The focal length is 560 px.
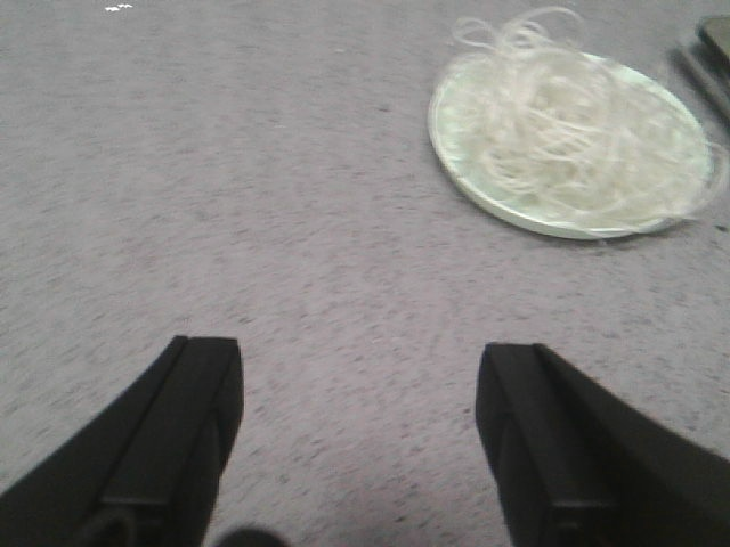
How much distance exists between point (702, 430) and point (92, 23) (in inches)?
20.67

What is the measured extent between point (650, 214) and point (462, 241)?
106 millimetres

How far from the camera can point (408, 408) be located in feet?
0.91

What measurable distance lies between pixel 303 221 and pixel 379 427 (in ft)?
0.45

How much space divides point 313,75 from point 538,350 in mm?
378

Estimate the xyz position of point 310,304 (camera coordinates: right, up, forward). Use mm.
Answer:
(-31, -32, 313)

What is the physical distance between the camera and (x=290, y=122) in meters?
0.41

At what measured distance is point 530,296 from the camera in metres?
0.32

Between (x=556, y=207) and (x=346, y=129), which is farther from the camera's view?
(x=346, y=129)

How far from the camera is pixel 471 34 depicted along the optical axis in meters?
0.48

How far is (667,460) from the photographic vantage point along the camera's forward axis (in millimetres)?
72

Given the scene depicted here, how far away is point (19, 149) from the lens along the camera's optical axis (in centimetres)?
38.1

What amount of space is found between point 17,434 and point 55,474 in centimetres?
23.5

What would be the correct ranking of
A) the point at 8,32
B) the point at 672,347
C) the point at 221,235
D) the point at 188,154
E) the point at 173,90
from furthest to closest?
1. the point at 8,32
2. the point at 173,90
3. the point at 188,154
4. the point at 221,235
5. the point at 672,347

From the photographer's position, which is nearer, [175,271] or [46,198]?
[175,271]

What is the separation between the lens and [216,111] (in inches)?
16.21

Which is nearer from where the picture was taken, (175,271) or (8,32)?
(175,271)

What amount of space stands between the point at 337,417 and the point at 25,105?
0.33 meters

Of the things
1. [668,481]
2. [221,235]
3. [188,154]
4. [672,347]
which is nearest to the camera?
[668,481]

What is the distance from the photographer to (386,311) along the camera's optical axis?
12.25 inches

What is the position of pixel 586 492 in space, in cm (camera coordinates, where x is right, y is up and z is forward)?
(3.0, -3.3, 7.7)

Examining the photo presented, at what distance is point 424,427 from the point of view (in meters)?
0.27

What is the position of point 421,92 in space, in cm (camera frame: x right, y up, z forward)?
(4.3, 12.0, 43.1)
